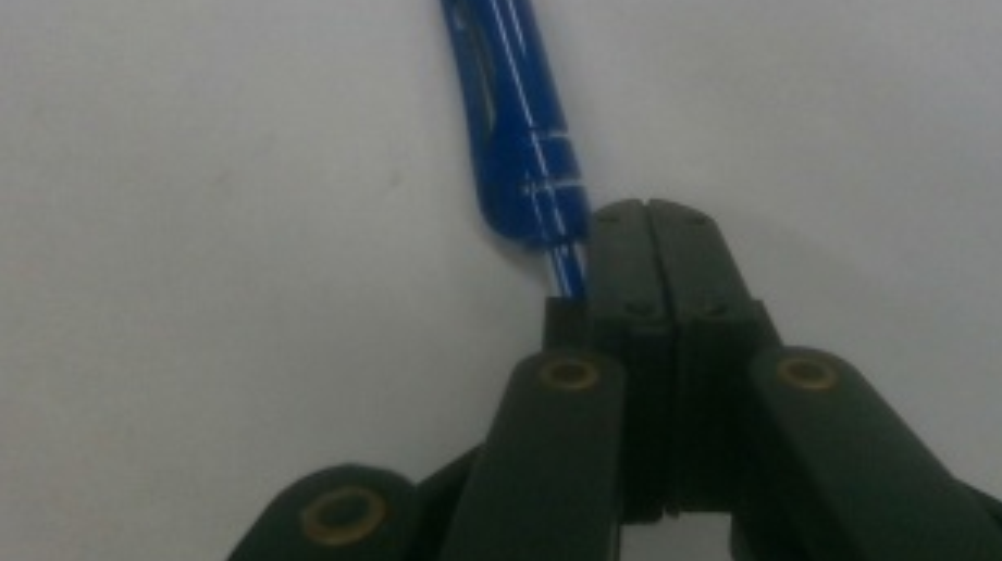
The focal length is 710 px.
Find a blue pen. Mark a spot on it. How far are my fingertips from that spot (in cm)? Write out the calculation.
Where the fingertips would meet: pixel (636, 250), depth ≈ 11.2 cm
Blue pen: pixel (504, 112), depth ≈ 11.0 cm
Ahead = object depth - fingertip depth = 11.0 - 11.2 = -0.2 cm
Right of the fingertips ≈ -2.1 cm
Down from the fingertips ≈ -2.1 cm
Straight-line distance = sqrt(ahead^2 + right^2 + down^2) = sqrt((-0.2)^2 + (-2.1)^2 + (-2.1)^2) = 3.0 cm
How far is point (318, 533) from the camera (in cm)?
5.4
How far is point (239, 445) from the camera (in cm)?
10.7
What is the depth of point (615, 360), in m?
0.071
